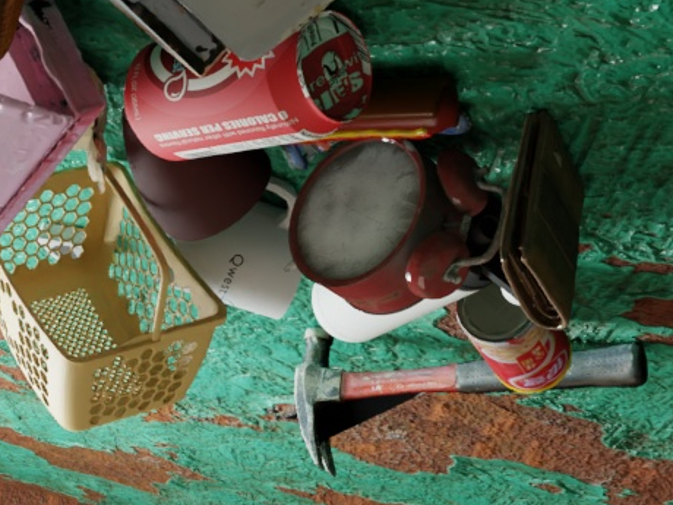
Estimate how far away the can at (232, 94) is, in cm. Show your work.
Opposite edges: (124, 113), (372, 66)
Real size across the view: about 14.7 cm
Size in pixels = sqrt((372 - 124)^2 + (113 - 66)^2) = 252 px
Focal length: about 1340 px
Distance = focal length * real size / size in pixels = 1340 * 14.7 / 252 = 78.2 cm
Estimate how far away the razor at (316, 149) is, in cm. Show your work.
Opposite edges: (285, 160), (469, 116)
Real size across the view: about 12.1 cm
Size in pixels = sqrt((469 - 285)^2 + (160 - 116)^2) = 189 px
Distance = focal length * real size / size in pixels = 1340 * 12.1 / 189 = 85.8 cm
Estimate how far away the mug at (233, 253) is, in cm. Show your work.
Opposite edges: (272, 181), (272, 319)
Real size across the view: about 10.4 cm
Size in pixels = 319 - 181 = 138 px
Distance = focal length * real size / size in pixels = 1340 * 10.4 / 138 = 101.0 cm
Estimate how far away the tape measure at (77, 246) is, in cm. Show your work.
Opposite edges: (35, 240), (115, 238)
Real size across the view: about 7.3 cm
Size in pixels = sqrt((115 - 35)^2 + (240 - 238)^2) = 80 px
Distance = focal length * real size / size in pixels = 1340 * 7.3 / 80 = 122.3 cm
